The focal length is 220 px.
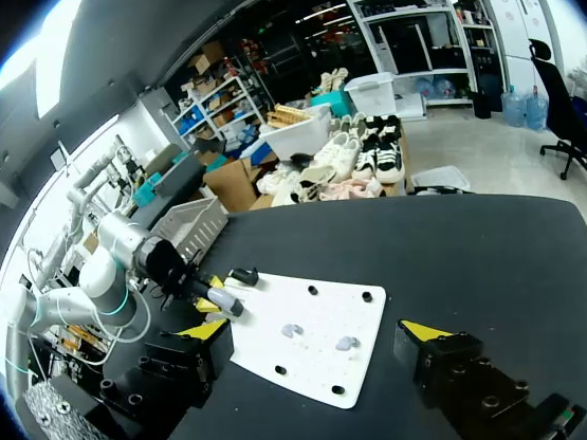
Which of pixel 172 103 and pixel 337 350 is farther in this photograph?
pixel 172 103

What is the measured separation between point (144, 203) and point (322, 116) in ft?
6.005

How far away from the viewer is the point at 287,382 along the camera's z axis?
0.724 feet

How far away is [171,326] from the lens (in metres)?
0.407

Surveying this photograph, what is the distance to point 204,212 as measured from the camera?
545mm

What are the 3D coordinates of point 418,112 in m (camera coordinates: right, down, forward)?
(0.711, -0.658, 1.060)

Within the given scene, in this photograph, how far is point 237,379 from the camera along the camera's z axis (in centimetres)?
25.8

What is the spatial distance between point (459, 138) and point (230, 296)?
233.7 cm

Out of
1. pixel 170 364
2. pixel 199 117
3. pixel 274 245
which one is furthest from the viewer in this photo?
pixel 199 117

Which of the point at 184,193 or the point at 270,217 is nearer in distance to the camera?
the point at 270,217

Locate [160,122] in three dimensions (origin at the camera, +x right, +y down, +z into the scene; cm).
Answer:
(-301.0, -224.2, 402.0)

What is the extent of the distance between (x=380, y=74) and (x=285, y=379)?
5.573 feet

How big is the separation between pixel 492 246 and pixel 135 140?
5.312 meters

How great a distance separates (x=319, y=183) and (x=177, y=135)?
191.11 inches

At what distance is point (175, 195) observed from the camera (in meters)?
1.334

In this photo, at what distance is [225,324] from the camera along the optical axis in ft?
0.314

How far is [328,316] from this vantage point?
0.265 m

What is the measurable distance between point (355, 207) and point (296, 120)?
1.067 meters

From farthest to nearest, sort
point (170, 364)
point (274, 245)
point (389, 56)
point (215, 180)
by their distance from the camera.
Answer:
point (389, 56), point (215, 180), point (274, 245), point (170, 364)

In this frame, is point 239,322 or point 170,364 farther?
point 239,322

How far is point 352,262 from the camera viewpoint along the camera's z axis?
12.57 inches

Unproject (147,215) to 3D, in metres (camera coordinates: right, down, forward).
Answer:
(-1.111, -0.062, 1.437)

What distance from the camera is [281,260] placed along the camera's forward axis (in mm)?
396
